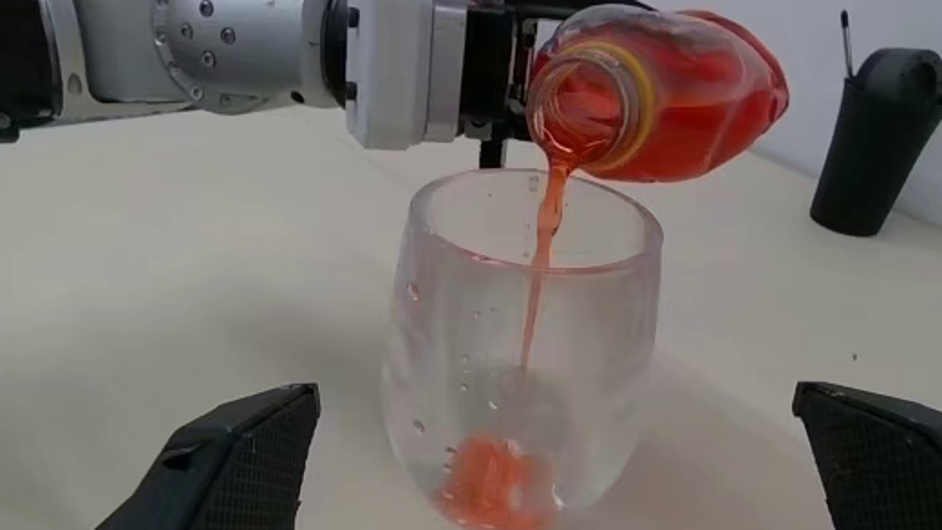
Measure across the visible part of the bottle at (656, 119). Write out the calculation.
Physical size ≈ 4.6 cm
Edge pixels: (652, 180), (663, 14)
Size in pixels = √((663 - 652)² + (180 - 14)²) = 166 px
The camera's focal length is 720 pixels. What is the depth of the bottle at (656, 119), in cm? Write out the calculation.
Distance = focal length · physical size / size in pixels = 720 · 4.6 / 166 = 20.0 cm
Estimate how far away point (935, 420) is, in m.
0.08
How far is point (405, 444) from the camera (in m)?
0.19
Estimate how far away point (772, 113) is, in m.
0.22
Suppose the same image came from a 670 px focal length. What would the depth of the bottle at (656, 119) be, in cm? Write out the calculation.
Distance = focal length · physical size / size in pixels = 670 · 4.6 / 166 = 18.6 cm
